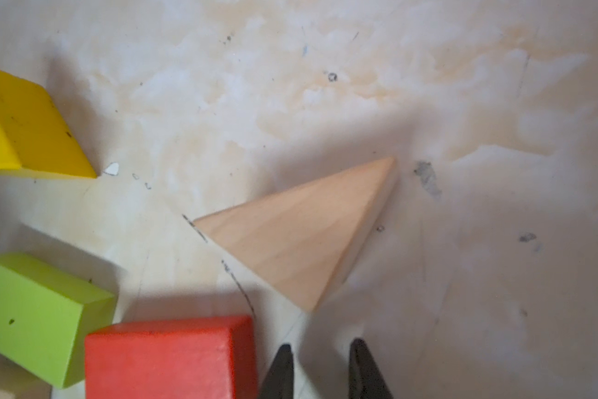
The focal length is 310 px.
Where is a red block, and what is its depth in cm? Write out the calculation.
Pixel: (169, 374)
Edges: (86, 378), (257, 374)
Apparent span = √((257 - 86)² + (378 - 374)²) = 171 px
Real span ≈ 6.0 cm
Distance = focal length × real span / apparent span = 310 × 6.0 / 171 = 10.9 cm
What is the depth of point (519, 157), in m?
0.09
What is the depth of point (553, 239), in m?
0.09
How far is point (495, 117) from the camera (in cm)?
9.4
